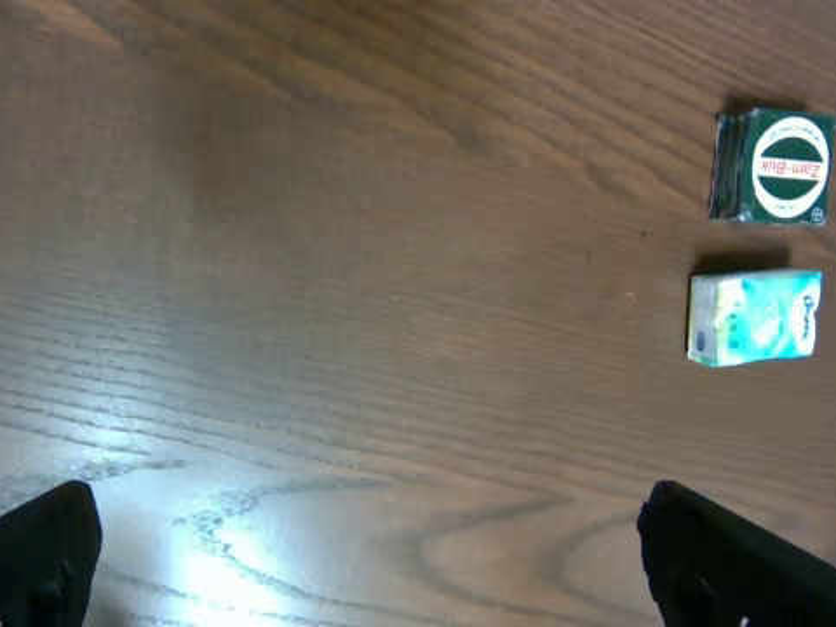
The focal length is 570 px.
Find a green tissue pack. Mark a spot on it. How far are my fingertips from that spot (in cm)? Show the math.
Where the fingertips would meet: at (358, 515), depth ≈ 9.5 cm
Green tissue pack: at (753, 307), depth ≈ 32.7 cm
Forward = object depth - fingertip depth = 32.7 - 9.5 = 23.2 cm
Right of the fingertips ≈ 22.8 cm
Down from the fingertips ≈ -3.8 cm
Distance = √(forward² + right² + down²) = √(23.2² + 22.8² + (-3.8)²) = 32.7 cm
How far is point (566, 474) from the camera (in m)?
0.340
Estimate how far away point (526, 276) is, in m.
0.314
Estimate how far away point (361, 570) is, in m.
0.312
